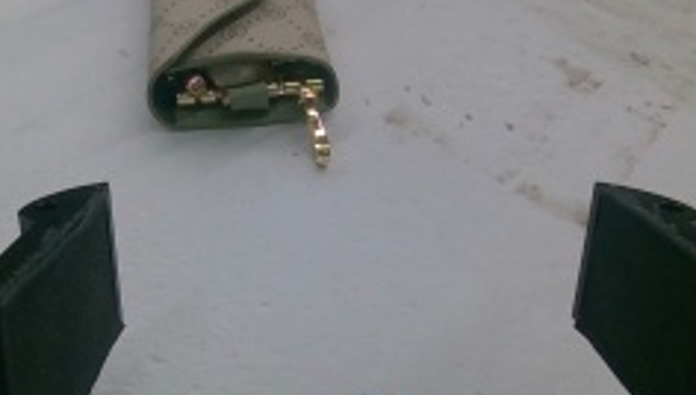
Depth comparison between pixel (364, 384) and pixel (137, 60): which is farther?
Pixel (137, 60).
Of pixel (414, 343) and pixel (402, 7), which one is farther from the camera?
Pixel (402, 7).
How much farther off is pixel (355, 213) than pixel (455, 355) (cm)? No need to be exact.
3 cm.
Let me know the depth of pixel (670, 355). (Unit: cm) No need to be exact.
9 cm.
